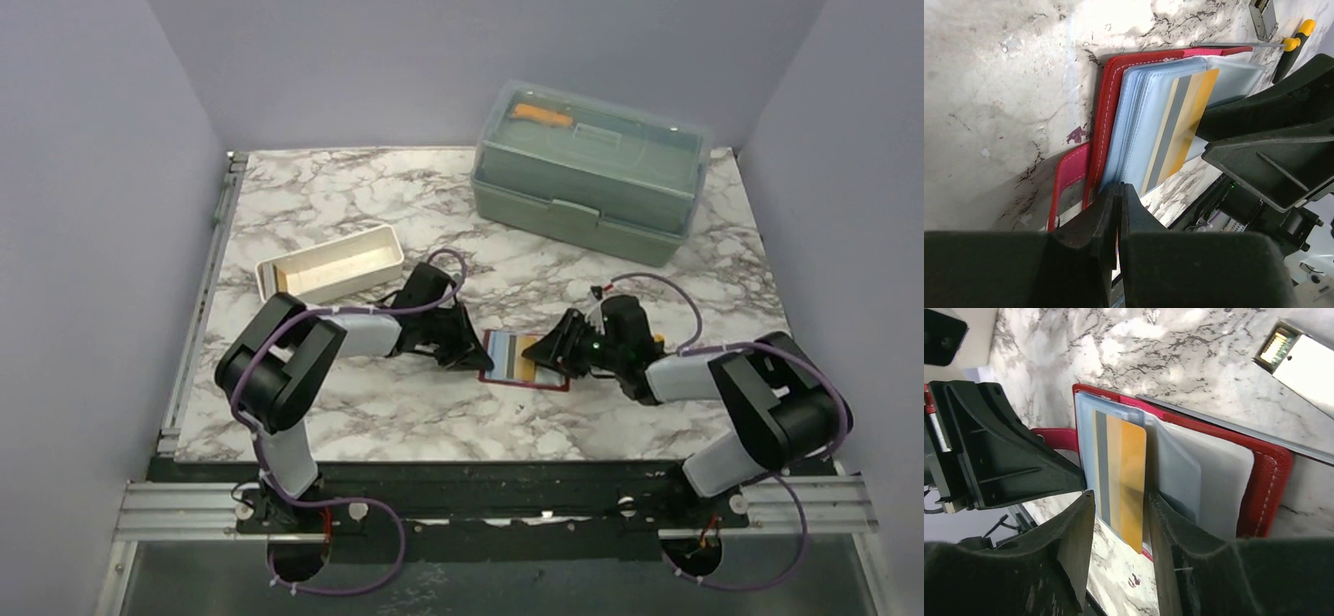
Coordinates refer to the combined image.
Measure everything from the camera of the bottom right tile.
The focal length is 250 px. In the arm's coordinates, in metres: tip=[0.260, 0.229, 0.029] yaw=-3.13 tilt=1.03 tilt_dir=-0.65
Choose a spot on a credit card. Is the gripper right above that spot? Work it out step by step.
Credit card: at (1125, 456)
Spot straight below the gripper: (1131, 493)
Error right in the image ≈ -0.004 m
Error up in the image ≈ 0.023 m
Image right, in the arm's axes = (cos(yaw), sin(yaw)) = (cos(-3.13), sin(-3.13)) = (-1.000, -0.012)
Image up, in the arm's axes = (-sin(yaw), cos(yaw)) = (0.012, -1.000)
Move = error right * image right + error up * image up = -0.004 * (-1.000, -0.012) + 0.023 * (0.012, -1.000) = (0.004, -0.023) m
Goal = tip + move = (0.260, 0.229) + (0.004, -0.023) = (0.264, 0.206) m
Distance to move = sqrt(0.004^2 + (-0.023)^2) = 0.023 m
Lined up (within 0.02 m)? 0.023 >= 0.02, so no
